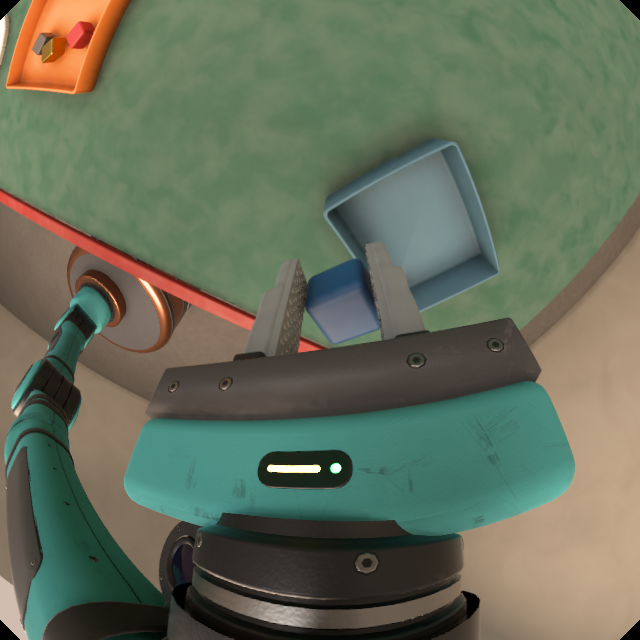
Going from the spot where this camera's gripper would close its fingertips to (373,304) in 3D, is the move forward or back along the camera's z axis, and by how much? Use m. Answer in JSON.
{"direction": "back", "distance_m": 0.018}

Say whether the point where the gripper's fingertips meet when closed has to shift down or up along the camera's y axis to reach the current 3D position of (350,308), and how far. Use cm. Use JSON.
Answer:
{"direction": "down", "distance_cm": 2.6}

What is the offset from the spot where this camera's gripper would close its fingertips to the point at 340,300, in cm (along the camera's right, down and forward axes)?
(0.1, 2.2, -2.1)

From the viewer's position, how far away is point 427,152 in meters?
0.204

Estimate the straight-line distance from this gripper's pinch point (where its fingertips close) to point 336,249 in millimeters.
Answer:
207

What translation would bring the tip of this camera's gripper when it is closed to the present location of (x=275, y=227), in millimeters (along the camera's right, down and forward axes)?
(-67, -90, 179)

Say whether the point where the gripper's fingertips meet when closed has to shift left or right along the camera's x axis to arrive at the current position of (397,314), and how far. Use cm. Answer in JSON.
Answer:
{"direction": "right", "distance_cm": 1.8}

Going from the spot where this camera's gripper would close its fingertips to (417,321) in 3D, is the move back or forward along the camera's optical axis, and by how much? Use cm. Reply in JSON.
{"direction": "back", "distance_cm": 6.4}

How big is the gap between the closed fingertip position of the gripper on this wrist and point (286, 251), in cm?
21.8

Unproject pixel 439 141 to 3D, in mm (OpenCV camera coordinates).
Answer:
(124, -185, 210)

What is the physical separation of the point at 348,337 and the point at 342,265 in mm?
40

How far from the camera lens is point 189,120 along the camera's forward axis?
22.9 centimetres

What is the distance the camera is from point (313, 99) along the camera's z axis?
219 mm

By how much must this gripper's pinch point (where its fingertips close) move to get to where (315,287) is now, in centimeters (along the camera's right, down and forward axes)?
(-1.1, 1.4, -1.0)

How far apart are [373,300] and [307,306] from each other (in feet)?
0.110

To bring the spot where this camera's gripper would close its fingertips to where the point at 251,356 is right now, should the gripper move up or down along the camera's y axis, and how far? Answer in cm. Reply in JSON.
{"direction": "down", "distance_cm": 4.4}

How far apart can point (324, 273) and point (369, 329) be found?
0.130 ft

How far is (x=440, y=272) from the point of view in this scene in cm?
35.0

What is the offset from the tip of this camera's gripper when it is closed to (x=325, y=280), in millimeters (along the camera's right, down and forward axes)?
(-6, 10, -10)

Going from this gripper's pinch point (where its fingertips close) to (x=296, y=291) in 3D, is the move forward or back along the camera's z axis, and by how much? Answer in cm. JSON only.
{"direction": "back", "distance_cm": 2.0}
